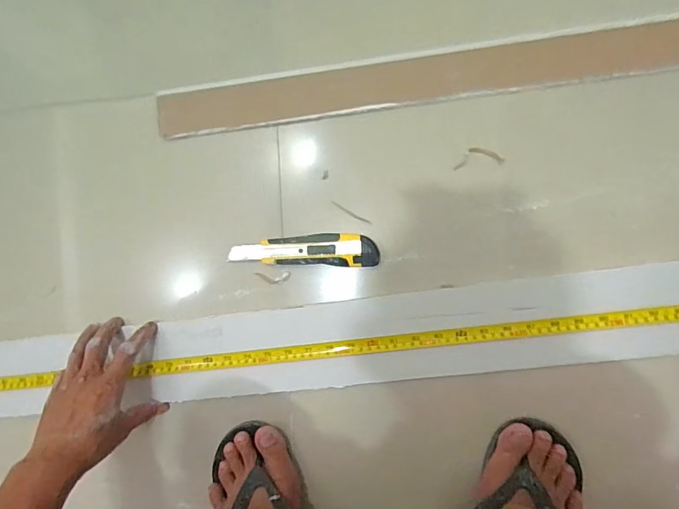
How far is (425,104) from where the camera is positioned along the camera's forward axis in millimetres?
498

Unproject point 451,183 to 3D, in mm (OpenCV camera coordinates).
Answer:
(128, -80, 504)

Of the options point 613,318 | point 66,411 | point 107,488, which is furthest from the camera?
point 107,488

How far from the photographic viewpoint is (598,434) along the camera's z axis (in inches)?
18.94

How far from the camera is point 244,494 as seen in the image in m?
0.476

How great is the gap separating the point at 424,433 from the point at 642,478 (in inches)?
9.46

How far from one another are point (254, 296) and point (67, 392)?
8.81 inches

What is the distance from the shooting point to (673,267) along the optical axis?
18.78 inches

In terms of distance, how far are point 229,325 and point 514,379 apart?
1.112 feet

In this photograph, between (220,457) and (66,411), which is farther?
(220,457)

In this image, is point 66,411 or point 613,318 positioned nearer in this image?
point 66,411

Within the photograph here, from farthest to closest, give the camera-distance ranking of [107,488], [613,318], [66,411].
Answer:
[107,488] > [613,318] > [66,411]

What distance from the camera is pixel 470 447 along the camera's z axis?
1.630 ft

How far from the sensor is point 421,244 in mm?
507

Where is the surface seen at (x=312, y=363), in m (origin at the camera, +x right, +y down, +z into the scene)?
(-0.032, 0.130, 0.503)

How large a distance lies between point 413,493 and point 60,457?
0.381 m

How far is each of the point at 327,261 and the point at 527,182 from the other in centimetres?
24.0

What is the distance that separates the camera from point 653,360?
481 millimetres

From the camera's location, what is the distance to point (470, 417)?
0.499 m

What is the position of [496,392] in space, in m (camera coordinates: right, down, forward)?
(0.182, 0.161, 0.498)

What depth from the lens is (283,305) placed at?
1.684 feet

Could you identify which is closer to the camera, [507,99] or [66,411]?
[66,411]

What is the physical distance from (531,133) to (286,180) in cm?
28.0
